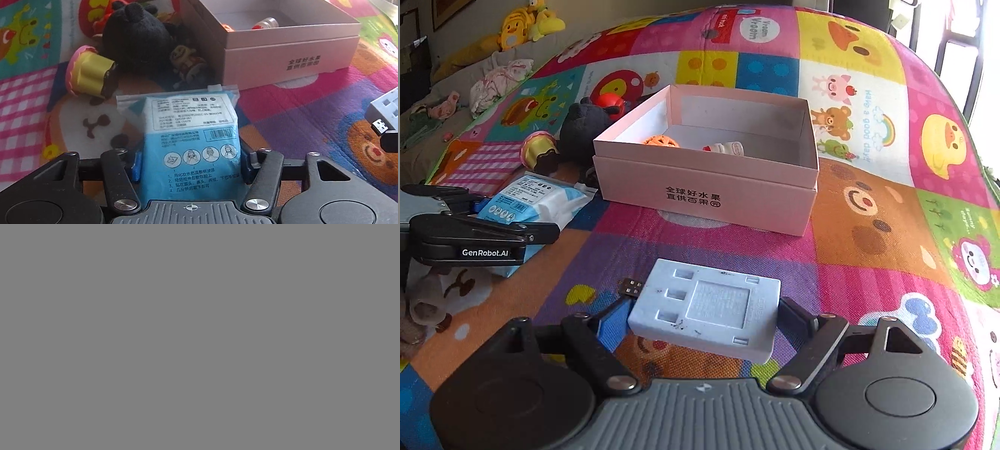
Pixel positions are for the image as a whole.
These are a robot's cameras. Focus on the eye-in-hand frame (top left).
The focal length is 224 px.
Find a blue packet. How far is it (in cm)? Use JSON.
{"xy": [190, 140], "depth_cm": 11.6}
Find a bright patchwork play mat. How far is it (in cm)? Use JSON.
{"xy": [26, 98], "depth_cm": 23.0}
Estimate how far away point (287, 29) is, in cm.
19.0
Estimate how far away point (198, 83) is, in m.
0.23
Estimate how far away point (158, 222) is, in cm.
5.4
